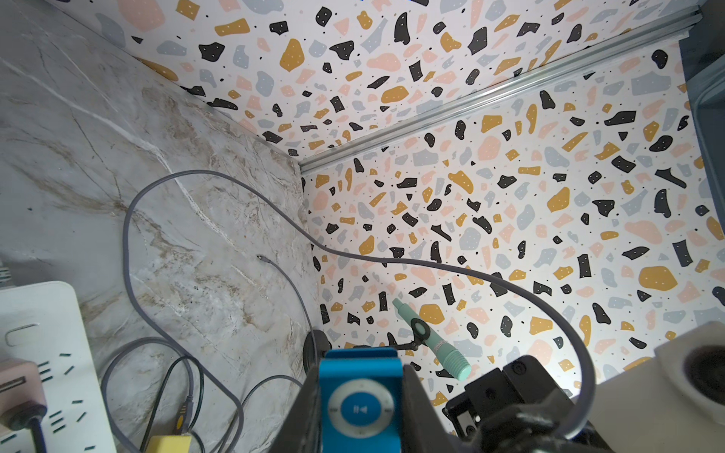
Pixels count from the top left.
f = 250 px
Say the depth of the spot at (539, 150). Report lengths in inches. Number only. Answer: 25.3
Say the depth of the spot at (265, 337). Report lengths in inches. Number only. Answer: 19.8
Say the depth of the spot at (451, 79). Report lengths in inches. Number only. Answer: 23.1
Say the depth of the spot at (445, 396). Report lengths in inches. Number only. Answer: 26.8
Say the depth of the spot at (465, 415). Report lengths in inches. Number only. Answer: 6.3
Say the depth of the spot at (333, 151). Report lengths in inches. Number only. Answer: 30.4
